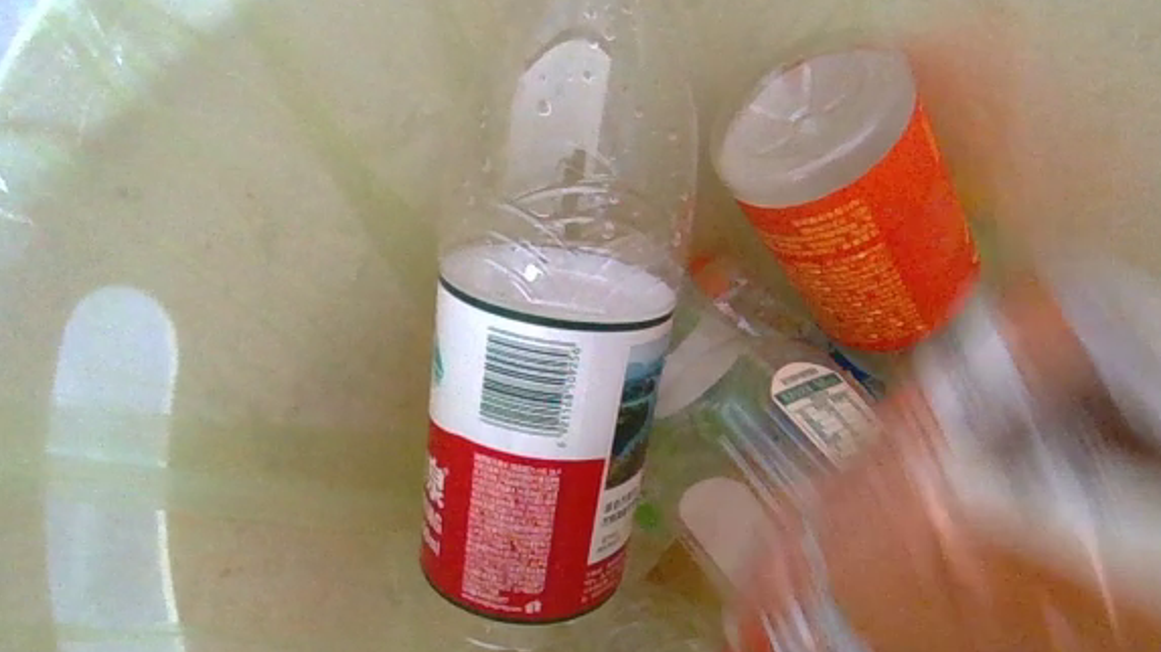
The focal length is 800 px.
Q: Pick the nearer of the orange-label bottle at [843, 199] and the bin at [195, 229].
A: the bin
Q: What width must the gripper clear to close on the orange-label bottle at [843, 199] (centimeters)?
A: 6cm
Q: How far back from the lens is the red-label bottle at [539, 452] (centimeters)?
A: 20cm
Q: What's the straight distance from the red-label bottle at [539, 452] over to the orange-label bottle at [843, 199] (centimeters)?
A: 11cm
